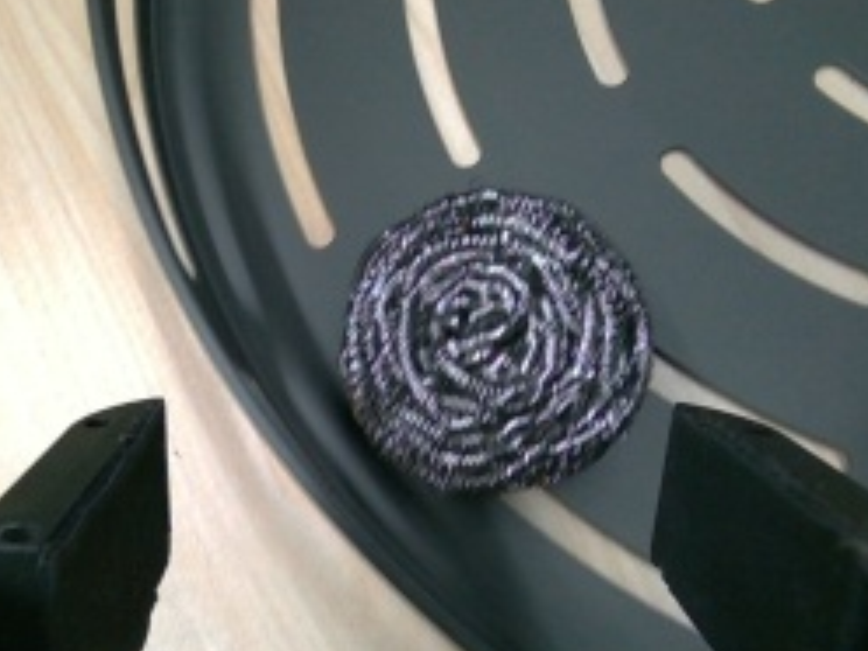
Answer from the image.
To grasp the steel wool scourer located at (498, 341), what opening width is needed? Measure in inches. 2.2 in.
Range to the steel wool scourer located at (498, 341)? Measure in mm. 136 mm.
